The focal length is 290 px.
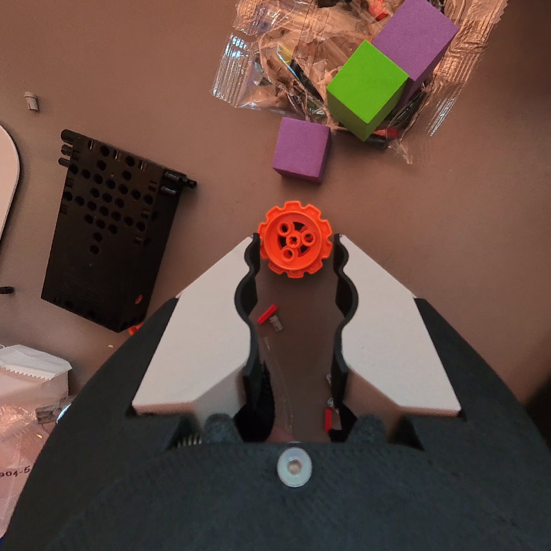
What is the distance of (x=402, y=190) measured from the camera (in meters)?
0.156

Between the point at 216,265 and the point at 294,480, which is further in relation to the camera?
the point at 216,265

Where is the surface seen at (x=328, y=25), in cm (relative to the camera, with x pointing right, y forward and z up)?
(2.8, 14.3, 13.0)

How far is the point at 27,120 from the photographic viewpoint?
0.200m

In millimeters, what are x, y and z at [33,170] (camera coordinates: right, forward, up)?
(-163, 206, 72)

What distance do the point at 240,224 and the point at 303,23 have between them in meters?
0.112

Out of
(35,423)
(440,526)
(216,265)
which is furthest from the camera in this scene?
(35,423)

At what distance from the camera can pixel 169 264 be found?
197 mm

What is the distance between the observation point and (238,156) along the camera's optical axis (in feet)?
0.567

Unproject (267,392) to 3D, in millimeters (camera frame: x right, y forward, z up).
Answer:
(-4, 196, -79)

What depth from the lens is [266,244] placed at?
0.148m

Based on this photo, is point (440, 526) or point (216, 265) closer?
point (440, 526)

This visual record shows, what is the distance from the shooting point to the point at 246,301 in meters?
0.105

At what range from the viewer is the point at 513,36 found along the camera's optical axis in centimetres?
13.1

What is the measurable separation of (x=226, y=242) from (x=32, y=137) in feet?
0.489

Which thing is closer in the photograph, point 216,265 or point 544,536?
point 544,536

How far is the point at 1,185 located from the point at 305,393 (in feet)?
0.821

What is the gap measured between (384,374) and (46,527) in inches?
2.65

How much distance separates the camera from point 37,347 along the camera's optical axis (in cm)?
23.4

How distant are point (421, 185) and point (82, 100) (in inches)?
8.46

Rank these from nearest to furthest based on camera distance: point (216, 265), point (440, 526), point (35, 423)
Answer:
point (440, 526) < point (216, 265) < point (35, 423)

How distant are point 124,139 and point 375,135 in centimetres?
15.4

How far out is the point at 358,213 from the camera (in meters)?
0.164
